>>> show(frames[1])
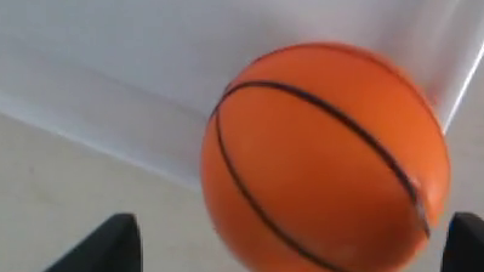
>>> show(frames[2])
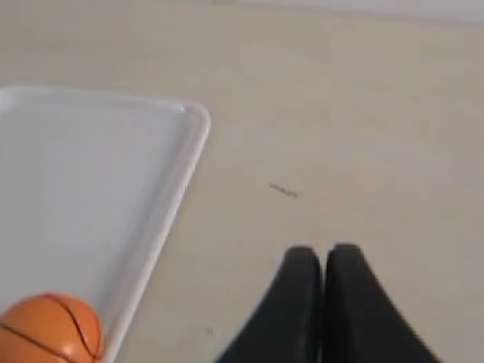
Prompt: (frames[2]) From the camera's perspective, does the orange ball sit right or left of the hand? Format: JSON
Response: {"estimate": "left"}

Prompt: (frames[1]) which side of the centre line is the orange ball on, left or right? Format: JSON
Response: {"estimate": "right"}

